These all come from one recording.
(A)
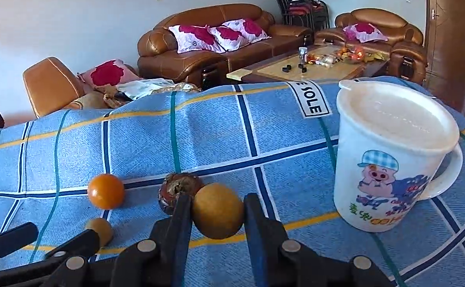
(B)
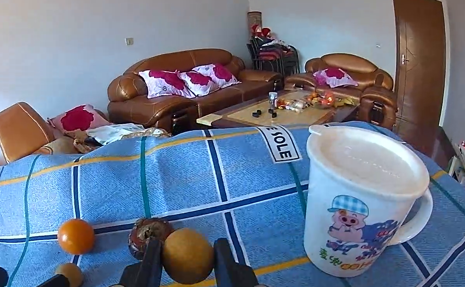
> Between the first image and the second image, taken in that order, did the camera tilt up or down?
Up.
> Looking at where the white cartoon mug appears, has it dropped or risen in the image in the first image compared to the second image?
Risen.
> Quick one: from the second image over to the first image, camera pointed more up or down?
Down.
